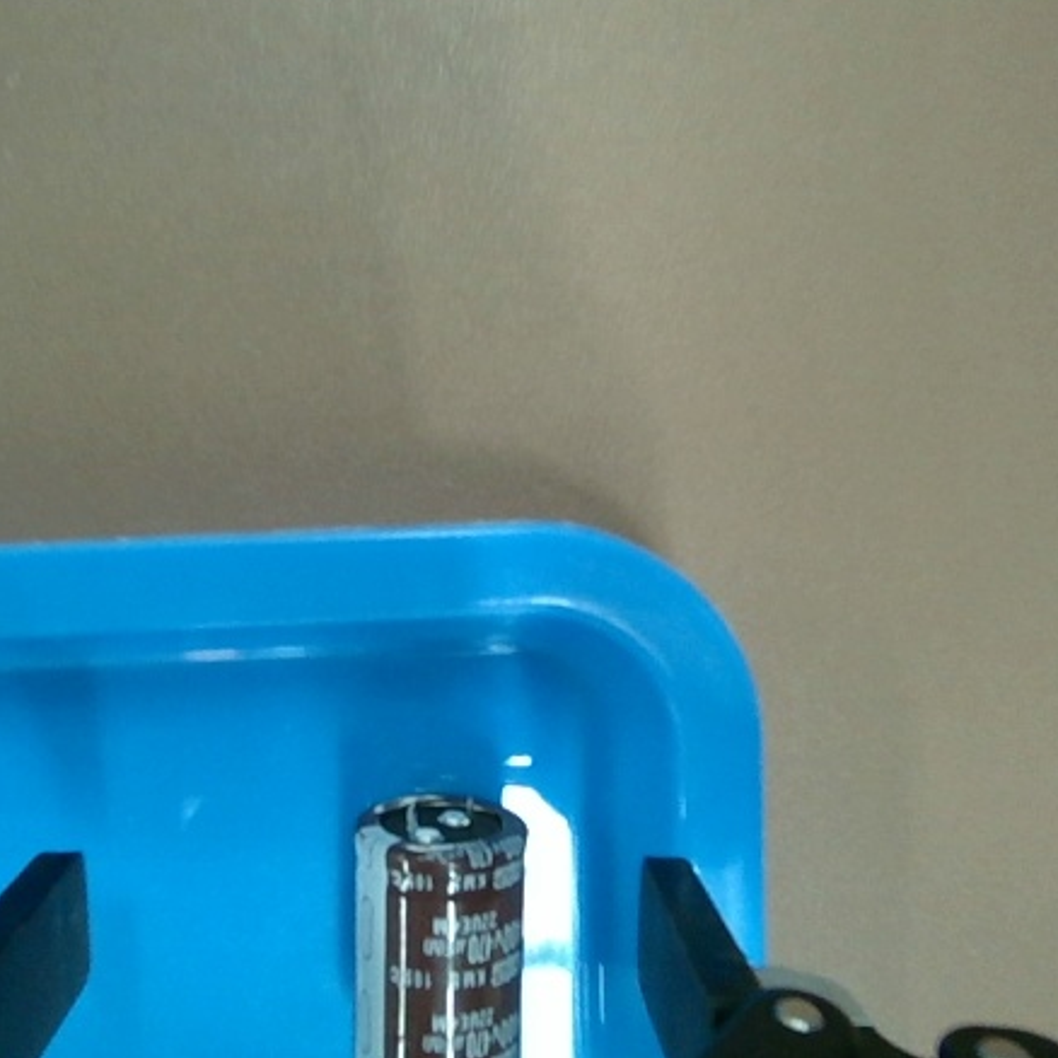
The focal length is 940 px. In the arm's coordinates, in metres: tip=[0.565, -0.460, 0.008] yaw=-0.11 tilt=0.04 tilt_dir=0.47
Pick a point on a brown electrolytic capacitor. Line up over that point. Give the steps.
Brown electrolytic capacitor: pixel (443, 957)
Going straight down, the gripper lands at: (364, 907)
Gap right in the image ≈ 0.013 m
Gap up in the image ≈ -0.002 m
Image right, in the arm's axes = (cos(yaw), sin(yaw)) = (cos(-0.11), sin(-0.11)) = (0.994, -0.110)
Image up, in the arm's axes = (-sin(yaw), cos(yaw)) = (0.110, 0.994)
Move = gap right · image right + gap up · image up = 0.013 · (0.994, -0.110) + (-0.002) · (0.110, 0.994) = (0.013, -0.003) m
Goal = tip + move = (0.565, -0.460) + (0.013, -0.003) = (0.578, -0.463) m
Length of the move = √(0.013² + (-0.003)²) = 0.013 m
Lined up to begin with (within 0.02 m)? 0.013 < 0.02, so yes
